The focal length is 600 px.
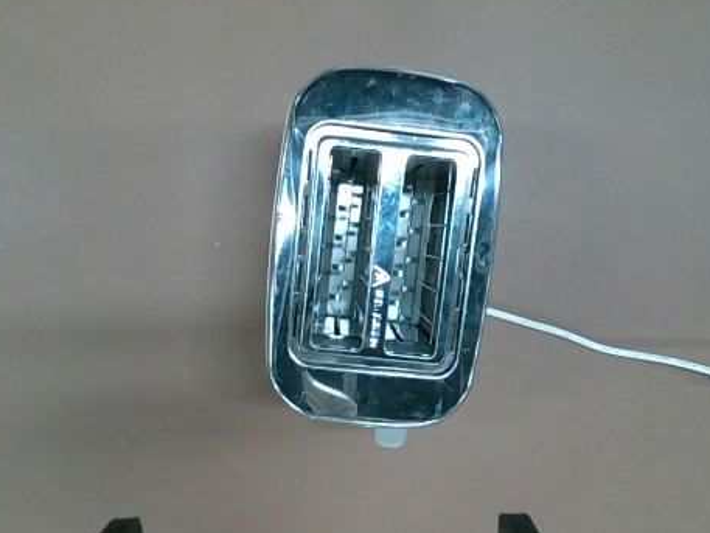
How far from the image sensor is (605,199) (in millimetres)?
594

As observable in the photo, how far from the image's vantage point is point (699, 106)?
59.1cm

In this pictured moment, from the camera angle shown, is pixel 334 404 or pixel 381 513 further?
pixel 381 513

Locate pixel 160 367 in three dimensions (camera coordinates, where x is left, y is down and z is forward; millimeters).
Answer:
(193, 101, 593)

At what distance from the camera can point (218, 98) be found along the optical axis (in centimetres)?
58.0

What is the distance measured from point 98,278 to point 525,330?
1.392 ft

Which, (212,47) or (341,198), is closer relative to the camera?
(341,198)

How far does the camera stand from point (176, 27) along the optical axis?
57.5 cm

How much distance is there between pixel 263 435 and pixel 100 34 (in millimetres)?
413

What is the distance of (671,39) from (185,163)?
48.2 centimetres

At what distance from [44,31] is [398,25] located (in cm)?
33.0

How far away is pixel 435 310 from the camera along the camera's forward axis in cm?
42.9

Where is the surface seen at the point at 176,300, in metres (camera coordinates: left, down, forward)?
(0.175, 0.034, 0.589)

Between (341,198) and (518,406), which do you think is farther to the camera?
(518,406)

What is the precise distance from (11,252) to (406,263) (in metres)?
0.39

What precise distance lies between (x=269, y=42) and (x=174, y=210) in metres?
0.18

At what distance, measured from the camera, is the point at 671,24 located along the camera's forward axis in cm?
58.6

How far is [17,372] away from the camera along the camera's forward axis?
0.59m

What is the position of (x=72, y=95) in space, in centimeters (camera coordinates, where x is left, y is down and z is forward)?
(26.5, -16.0, 57.6)

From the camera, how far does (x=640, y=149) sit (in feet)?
1.94

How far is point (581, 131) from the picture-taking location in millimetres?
589
